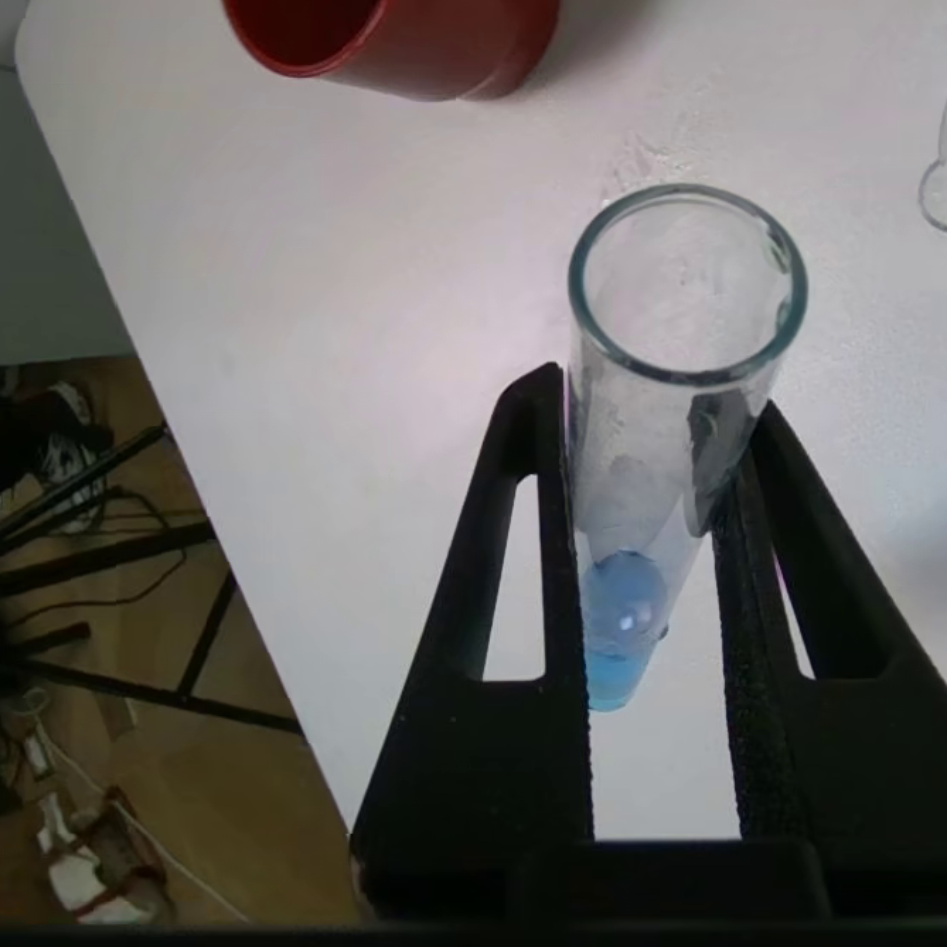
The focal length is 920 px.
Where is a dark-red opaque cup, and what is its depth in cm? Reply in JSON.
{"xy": [402, 10], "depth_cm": 26.1}
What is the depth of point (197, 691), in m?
1.893
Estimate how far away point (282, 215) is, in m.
0.421
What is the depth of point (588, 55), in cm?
32.7
